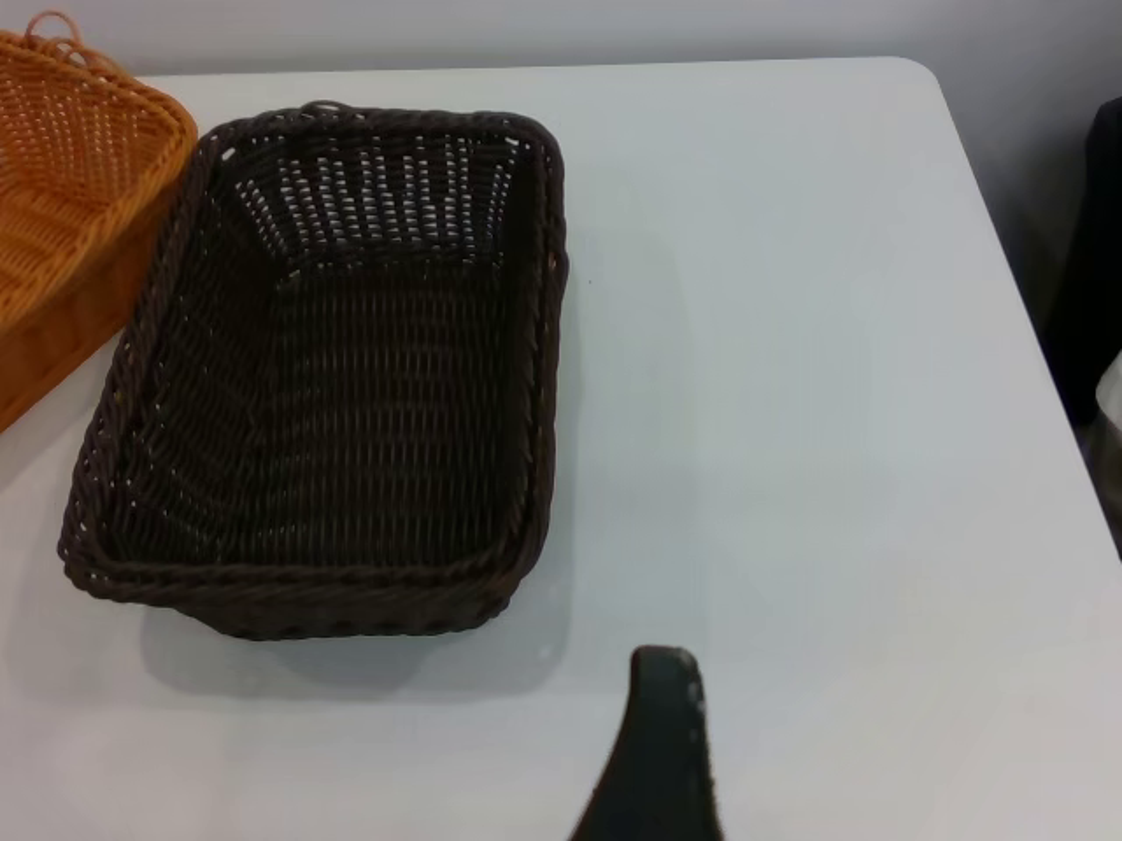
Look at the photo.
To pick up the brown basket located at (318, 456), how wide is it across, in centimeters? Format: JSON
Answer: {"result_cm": 20.5}
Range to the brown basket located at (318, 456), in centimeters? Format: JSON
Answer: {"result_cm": 56.5}
